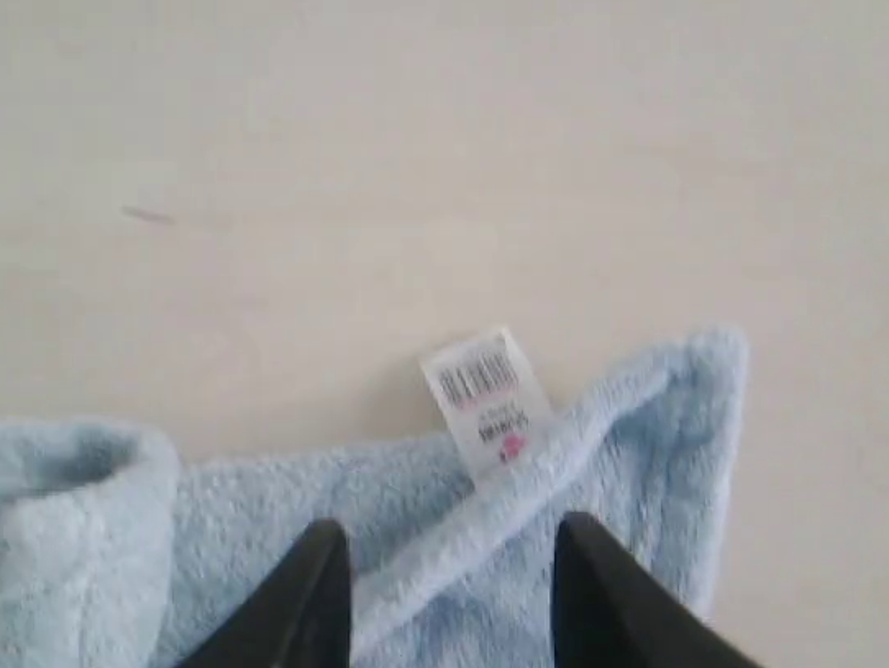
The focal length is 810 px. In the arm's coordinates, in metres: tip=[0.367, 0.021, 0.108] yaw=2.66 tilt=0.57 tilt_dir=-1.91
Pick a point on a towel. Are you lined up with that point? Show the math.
Towel: pixel (453, 658)
Spot straight below the gripper: (474, 554)
Offset right in the picture ~ -0.005 m
Offset up in the picture ~ -0.027 m
Picture right, in the arm's axes = (cos(yaw), sin(yaw)) = (cos(2.66), sin(2.66)) = (-0.886, 0.463)
Picture up, in the arm's axes = (-sin(yaw), cos(yaw)) = (-0.463, -0.886)
Move = offset right * picture right + offset up * picture up = -0.005 * (-0.886, 0.463) + (-0.027) * (-0.463, -0.886) = (0.017, 0.022) m
New position = tip + move = (0.367, 0.021) + (0.017, 0.022) = (0.384, 0.043) m
Length of the move = sqrt(0.017**2 + 0.022**2) = 0.028 m
Lined up (within 0.02 m)? 0.028 >= 0.02, so no
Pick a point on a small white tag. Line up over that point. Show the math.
Small white tag: pixel (486, 399)
Spot straight below the gripper: (474, 554)
Offset right in the picture ~ 0.002 m
Offset up in the picture ~ 0.043 m
Picture right, in the arm's axes = (cos(yaw), sin(yaw)) = (cos(2.66), sin(2.66)) = (-0.886, 0.463)
Picture up, in the arm's axes = (-sin(yaw), cos(yaw)) = (-0.463, -0.886)
Move = offset right * picture right + offset up * picture up = 0.002 * (-0.886, 0.463) + 0.043 * (-0.463, -0.886) = (-0.022, -0.037) m
New position = tip + move = (0.367, 0.021) + (-0.022, -0.037) = (0.345, -0.016) m
Length of the move = sqrt((-0.022)**2 + (-0.037)**2) = 0.043 m
Lined up before the move (within 0.02 m)? 0.043 >= 0.02, so no
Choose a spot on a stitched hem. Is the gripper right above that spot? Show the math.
Stitched hem: pixel (584, 430)
Spot straight below the gripper: (474, 554)
Offset right in the picture ~ 0.031 m
Offset up in the picture ~ 0.034 m
Picture right, in the arm's axes = (cos(yaw), sin(yaw)) = (cos(2.66), sin(2.66)) = (-0.886, 0.463)
Picture up, in the arm's axes = (-sin(yaw), cos(yaw)) = (-0.463, -0.886)
Move = offset right * picture right + offset up * picture up = 0.031 * (-0.886, 0.463) + 0.034 * (-0.463, -0.886) = (-0.043, -0.016) m
New position = tip + move = (0.367, 0.021) + (-0.043, -0.016) = (0.324, 0.005) m
Length of the move = sqrt((-0.043)**2 + (-0.016)**2) = 0.046 m
Lined up (within 0.02 m)? 0.046 >= 0.02, so no
